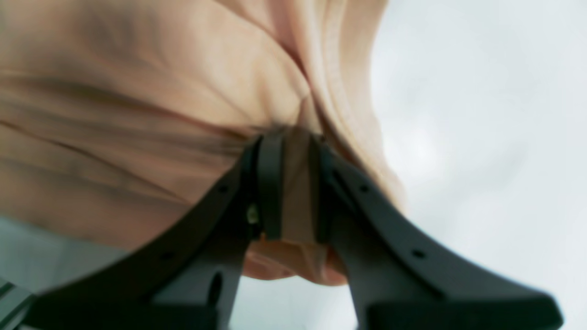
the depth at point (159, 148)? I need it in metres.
Somewhere near 0.124 m.

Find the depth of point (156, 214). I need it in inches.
5.0 in.

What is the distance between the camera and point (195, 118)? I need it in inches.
4.7 in from the camera.

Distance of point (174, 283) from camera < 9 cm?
yes

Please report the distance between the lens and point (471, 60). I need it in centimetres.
Looks like 12.3 cm.

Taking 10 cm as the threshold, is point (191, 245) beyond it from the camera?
no

